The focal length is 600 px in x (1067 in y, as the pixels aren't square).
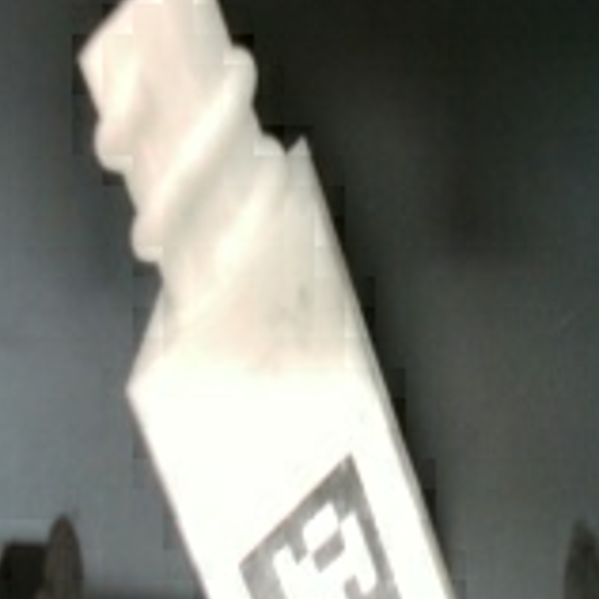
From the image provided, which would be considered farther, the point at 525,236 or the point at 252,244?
the point at 525,236

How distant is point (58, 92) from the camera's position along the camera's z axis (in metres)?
0.10

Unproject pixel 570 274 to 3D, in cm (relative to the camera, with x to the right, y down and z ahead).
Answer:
(5.1, -0.3, 11.4)

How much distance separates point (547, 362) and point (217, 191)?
0.07 meters

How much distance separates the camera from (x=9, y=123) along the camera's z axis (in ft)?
0.34

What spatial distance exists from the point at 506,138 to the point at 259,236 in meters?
0.05

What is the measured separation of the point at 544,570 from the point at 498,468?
0.02 meters

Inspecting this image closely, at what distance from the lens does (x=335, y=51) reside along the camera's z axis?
0.10 m

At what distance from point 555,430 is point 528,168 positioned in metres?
0.03

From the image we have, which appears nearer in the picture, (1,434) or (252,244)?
(252,244)

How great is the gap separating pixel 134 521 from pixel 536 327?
3.16 inches

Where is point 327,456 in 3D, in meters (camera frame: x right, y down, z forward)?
(0.004, 0.013, 0.091)

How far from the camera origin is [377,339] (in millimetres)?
114

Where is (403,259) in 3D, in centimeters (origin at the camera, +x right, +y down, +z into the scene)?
(1.9, -0.4, 11.2)

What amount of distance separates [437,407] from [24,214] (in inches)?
3.12

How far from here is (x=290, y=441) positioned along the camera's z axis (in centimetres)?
9.0

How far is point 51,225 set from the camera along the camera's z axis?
107mm

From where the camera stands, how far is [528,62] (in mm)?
107

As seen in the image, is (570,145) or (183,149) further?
(570,145)

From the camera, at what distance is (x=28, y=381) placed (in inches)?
4.39

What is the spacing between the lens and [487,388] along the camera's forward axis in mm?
117
